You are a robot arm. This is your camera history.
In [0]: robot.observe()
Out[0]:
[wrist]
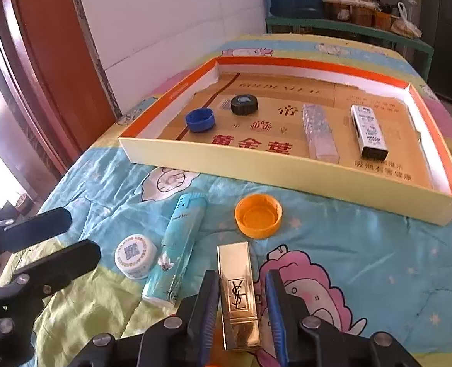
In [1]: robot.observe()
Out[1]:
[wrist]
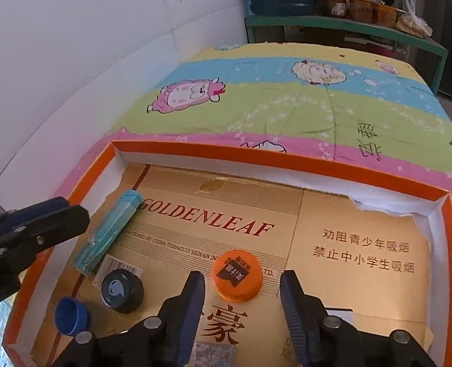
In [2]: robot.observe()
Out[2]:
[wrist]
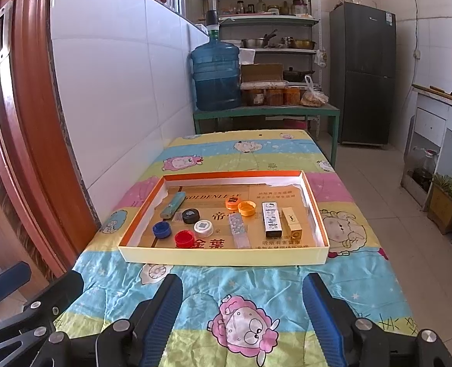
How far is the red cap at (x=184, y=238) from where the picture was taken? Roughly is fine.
14 in.
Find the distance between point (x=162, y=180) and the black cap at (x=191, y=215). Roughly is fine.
6 in.
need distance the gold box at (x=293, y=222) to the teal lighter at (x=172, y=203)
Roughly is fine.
9 in.
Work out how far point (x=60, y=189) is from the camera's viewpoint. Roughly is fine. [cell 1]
10 in.
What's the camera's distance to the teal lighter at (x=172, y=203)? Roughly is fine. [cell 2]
17 in.
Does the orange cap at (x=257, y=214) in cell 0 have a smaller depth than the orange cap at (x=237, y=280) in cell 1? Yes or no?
No.
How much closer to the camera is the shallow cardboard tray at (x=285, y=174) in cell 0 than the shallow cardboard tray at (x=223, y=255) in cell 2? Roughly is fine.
5 in.
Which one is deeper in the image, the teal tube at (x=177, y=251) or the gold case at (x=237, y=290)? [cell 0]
The teal tube.
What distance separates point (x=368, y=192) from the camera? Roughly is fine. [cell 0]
6 in.
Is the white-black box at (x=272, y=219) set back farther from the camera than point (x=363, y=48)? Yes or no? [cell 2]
No.
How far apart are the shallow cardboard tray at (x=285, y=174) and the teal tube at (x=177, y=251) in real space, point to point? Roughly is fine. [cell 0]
4 in.
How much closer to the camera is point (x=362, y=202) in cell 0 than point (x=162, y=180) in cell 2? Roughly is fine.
14 in.
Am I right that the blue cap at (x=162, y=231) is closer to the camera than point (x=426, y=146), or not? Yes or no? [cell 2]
Yes.
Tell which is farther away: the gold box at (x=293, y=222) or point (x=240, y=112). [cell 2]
Point (x=240, y=112).
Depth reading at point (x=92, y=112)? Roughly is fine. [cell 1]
12 in.
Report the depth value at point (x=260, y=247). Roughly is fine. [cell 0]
6 in.
